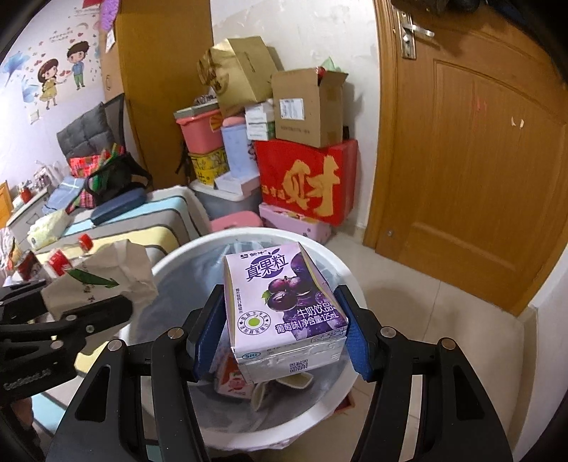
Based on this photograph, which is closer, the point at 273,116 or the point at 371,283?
the point at 273,116

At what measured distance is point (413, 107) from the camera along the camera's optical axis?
1.629 feet

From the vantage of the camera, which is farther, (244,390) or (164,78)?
(164,78)

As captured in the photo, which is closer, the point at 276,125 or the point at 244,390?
the point at 244,390

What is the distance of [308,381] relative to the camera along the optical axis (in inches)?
7.36

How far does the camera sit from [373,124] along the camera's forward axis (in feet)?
2.141

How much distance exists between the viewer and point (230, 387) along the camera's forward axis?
22.9 cm

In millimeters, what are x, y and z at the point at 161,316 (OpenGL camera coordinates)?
(-136, -93, -216)

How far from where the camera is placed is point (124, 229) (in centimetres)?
32.5

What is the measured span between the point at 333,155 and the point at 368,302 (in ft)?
1.773

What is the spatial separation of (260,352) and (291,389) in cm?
16.5

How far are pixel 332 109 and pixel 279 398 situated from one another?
72.4cm

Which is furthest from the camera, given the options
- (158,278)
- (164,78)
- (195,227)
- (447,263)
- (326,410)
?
(164,78)

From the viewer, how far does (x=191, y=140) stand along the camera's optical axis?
95.0cm

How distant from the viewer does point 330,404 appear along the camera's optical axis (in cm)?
11.1

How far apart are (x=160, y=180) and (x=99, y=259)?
42.93 inches

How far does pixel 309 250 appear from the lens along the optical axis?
242mm

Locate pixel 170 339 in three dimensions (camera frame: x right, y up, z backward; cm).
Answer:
(-4.0, -3.9, -6.8)

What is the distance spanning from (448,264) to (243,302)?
91.3 centimetres

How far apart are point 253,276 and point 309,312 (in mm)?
36

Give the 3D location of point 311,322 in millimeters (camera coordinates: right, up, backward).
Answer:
(13, -35, -84)

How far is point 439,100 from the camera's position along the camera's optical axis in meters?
0.423

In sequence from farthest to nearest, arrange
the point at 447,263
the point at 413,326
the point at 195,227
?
the point at 447,263, the point at 413,326, the point at 195,227
